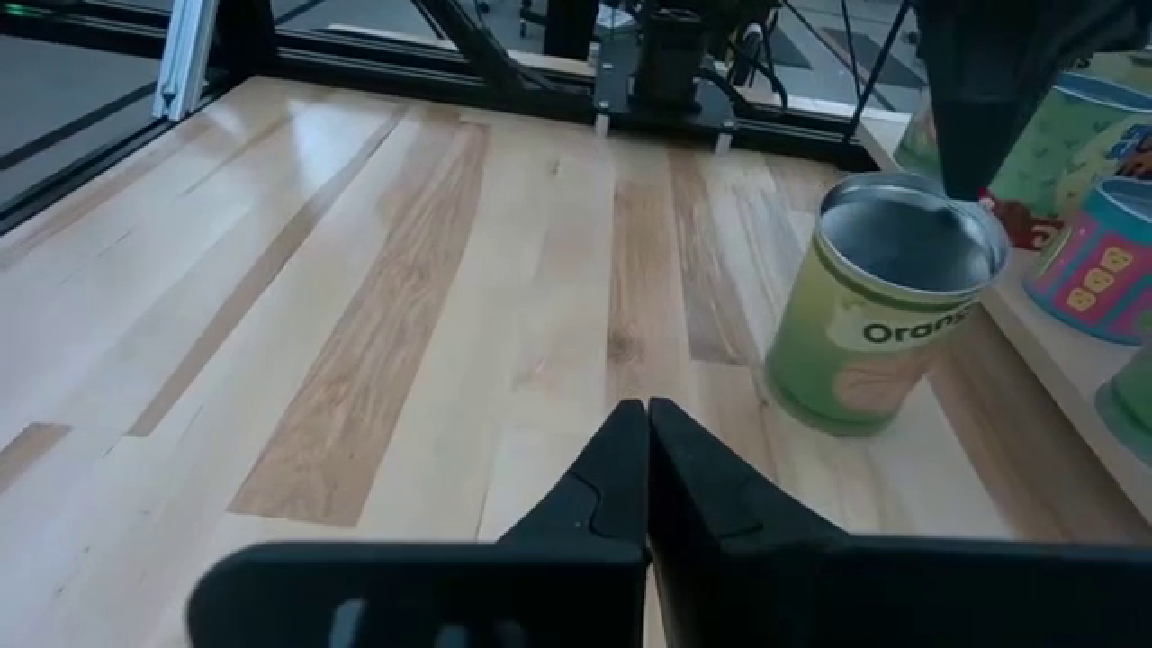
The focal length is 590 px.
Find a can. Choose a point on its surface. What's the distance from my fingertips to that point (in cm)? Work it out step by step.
Where the fingertips would meet: pixel (639, 428), depth ≈ 10.9 cm
Can: pixel (906, 258), depth ≈ 22.9 cm
Ahead = object depth - fingertip depth = 22.9 - 10.9 = 12.0 cm
Right of the fingertips ≈ 11.7 cm
Down from the fingertips ≈ -4.6 cm
Total distance = √(ahead² + right² + down²) = √(12.0² + 11.7² + (-4.6)²) = 17.4 cm
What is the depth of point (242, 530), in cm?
20.5
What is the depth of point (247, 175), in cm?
38.7
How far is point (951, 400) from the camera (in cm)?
30.7
